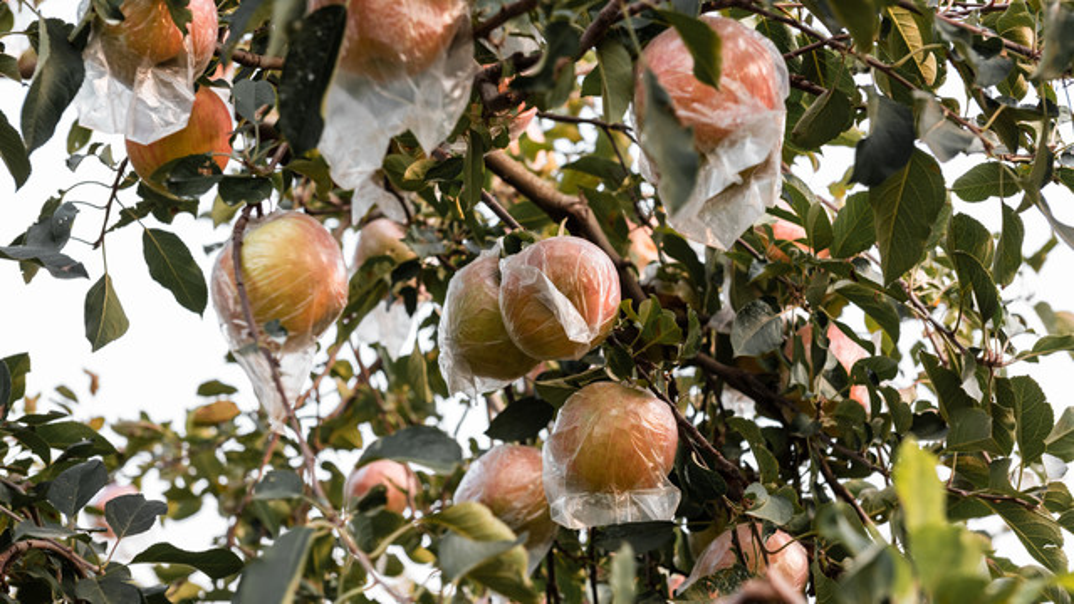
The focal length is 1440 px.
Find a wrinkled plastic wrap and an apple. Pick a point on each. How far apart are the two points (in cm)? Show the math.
Wrinkled plastic wrap: pixel (724, 128), depth ≈ 85.8 cm
Apple: pixel (705, 99), depth ≈ 86.1 cm
Offset in the image plane ≈ 2.0 cm
Depth offset = 86.1 - 85.8 = 0.3 cm
Straight-line distance = √(offset in the image plane² + depth offset²) = √(2.0² + 0.3²) = 2.0 cm
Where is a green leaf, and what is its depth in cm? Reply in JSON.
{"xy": [668, 146], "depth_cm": 76.0}
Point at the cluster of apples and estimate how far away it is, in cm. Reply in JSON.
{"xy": [526, 311], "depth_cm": 99.2}
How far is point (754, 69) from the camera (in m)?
0.871
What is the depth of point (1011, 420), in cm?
110.6
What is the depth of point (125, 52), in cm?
94.3
